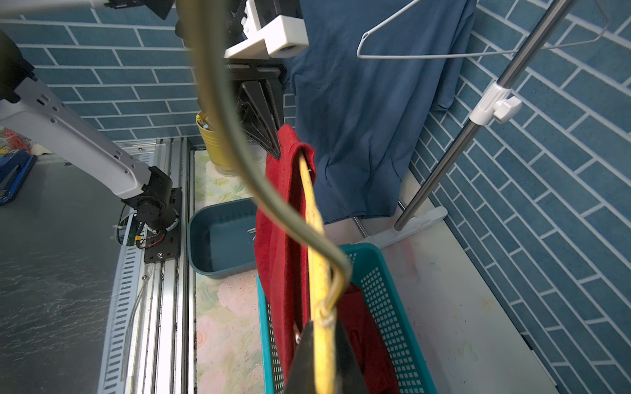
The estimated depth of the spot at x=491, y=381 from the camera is 473 millimetres.
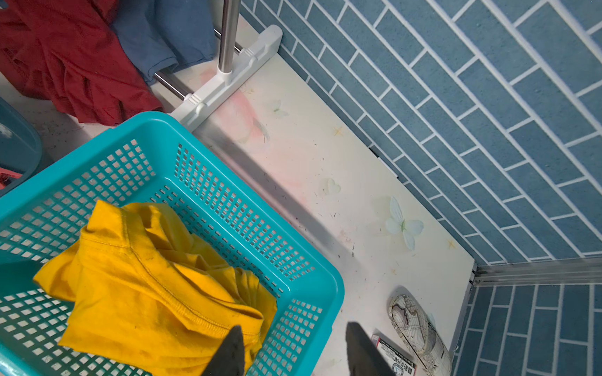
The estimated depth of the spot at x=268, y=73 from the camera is 536 millimetres.
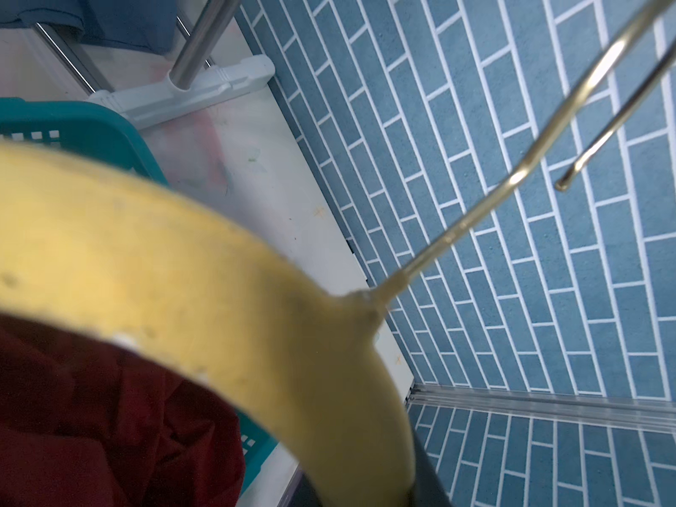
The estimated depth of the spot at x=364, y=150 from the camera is 525 millimetres.
